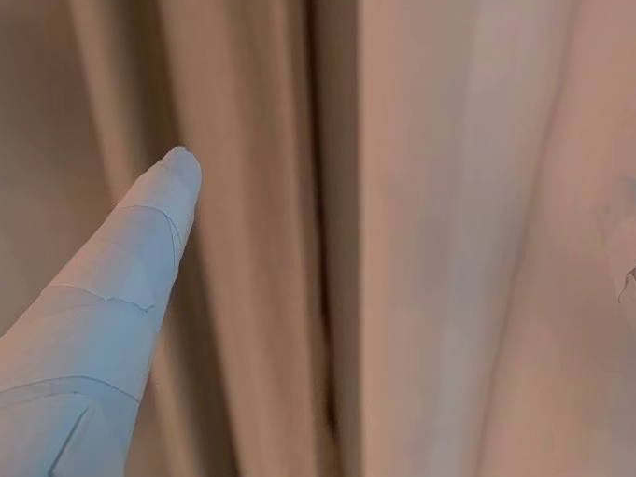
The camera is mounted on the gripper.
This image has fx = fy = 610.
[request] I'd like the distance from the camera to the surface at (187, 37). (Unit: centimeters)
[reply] It's roughly 33.3 centimeters from the lens.
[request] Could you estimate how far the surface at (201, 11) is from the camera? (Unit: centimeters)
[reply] 32.0 centimeters from the camera.
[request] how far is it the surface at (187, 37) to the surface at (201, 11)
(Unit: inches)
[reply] The distance is about 0.7 inches.
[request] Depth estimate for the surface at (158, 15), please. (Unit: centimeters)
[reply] The depth is 43.4 centimeters.
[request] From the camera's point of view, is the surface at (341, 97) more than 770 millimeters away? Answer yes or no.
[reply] no
